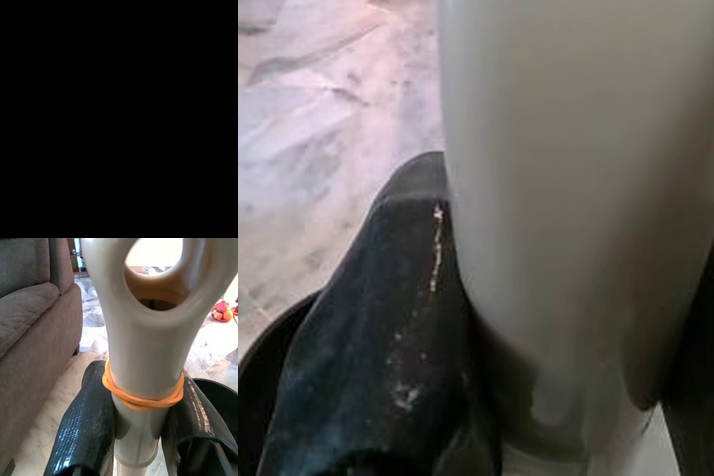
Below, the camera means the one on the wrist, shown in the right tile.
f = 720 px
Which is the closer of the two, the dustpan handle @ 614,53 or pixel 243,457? The dustpan handle @ 614,53.
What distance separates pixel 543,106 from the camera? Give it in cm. Approx. 6.7 centimeters.
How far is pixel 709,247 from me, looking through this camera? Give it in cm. Approx. 6.2 centimeters.
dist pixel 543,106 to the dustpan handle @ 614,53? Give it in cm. Approx. 0.8 centimeters.
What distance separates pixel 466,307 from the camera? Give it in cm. Approx. 6.2 centimeters.
